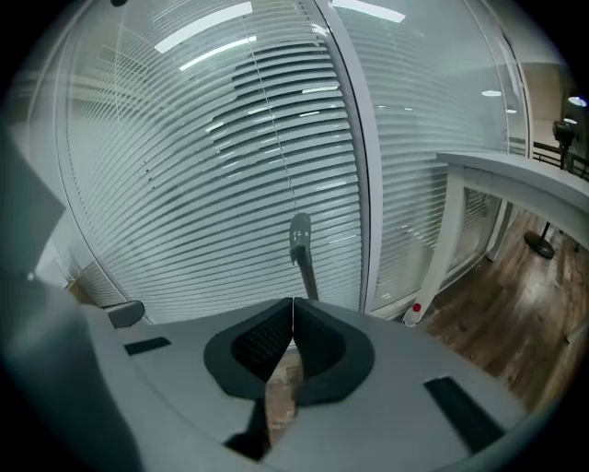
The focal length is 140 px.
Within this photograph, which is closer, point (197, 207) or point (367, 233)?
point (197, 207)

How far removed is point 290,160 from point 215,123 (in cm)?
17.0

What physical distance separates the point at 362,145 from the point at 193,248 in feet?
1.58

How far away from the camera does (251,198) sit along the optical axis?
28.8 centimetres

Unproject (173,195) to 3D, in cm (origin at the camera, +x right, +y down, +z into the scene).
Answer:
(-28.8, -8.8, 26.0)

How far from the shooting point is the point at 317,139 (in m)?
0.24

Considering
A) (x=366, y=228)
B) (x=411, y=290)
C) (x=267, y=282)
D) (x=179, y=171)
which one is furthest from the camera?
(x=411, y=290)

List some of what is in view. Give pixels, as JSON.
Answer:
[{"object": "handle", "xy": [301, 244]}]

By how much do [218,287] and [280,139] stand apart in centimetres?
44.2

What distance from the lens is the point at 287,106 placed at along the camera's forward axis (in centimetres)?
20.9

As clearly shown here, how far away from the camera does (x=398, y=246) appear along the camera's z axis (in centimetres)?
38.4

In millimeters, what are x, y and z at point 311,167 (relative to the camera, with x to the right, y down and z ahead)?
(33, -135, 268)

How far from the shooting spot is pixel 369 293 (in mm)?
431

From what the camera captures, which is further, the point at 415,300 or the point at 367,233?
the point at 415,300

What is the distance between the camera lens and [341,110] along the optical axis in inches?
8.49

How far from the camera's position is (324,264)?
38.7 cm

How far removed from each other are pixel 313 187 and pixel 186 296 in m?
0.57

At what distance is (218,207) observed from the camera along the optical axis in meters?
0.29
